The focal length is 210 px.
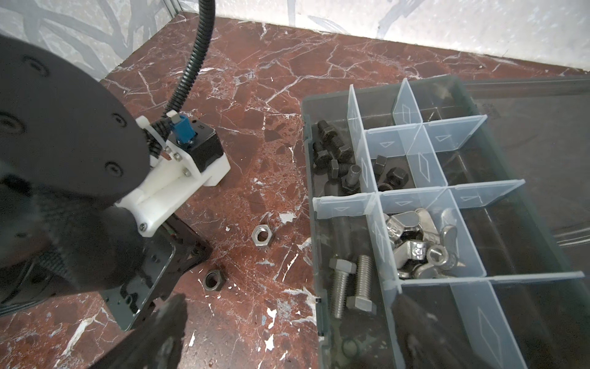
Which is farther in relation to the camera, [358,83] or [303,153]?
[358,83]

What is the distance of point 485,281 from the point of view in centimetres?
15.6

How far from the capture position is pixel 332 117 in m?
0.31

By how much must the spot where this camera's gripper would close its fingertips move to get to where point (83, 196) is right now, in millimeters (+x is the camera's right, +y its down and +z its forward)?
(-72, -47, -20)

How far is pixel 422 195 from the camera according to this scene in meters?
0.20

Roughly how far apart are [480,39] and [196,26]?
1.973 feet

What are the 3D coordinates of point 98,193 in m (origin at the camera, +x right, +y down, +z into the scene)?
(-0.071, 0.003, 0.078)

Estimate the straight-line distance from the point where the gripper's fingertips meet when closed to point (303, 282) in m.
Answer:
0.14

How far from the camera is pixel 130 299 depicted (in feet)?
0.50

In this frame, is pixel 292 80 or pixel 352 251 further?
pixel 292 80

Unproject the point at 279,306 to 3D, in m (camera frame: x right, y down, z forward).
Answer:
(-0.008, 0.120, 0.220)

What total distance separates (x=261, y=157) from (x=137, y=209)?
0.18 metres

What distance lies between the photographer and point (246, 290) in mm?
232

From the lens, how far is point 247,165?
1.014 ft

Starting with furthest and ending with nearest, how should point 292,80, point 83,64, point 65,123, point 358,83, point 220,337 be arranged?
point 83,64
point 292,80
point 358,83
point 220,337
point 65,123

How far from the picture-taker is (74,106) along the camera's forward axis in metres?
0.08

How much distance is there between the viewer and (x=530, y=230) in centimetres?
18.3

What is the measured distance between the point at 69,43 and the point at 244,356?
2.310 ft

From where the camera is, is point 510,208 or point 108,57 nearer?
point 510,208

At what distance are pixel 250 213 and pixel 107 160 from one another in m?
0.20

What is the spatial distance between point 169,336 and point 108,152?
0.07m

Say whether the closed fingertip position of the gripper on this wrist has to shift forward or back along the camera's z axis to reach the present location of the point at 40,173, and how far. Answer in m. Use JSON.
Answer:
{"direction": "back", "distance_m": 0.030}

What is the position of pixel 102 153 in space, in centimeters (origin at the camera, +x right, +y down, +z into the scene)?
(-7.5, -1.2, 8.5)

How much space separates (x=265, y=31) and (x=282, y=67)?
0.434 ft

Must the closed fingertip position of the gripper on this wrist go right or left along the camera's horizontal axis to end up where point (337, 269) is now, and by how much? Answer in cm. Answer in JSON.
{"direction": "right", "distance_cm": 5.0}

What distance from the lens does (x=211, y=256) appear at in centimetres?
25.5

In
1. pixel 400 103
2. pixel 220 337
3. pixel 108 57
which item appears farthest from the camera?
pixel 108 57
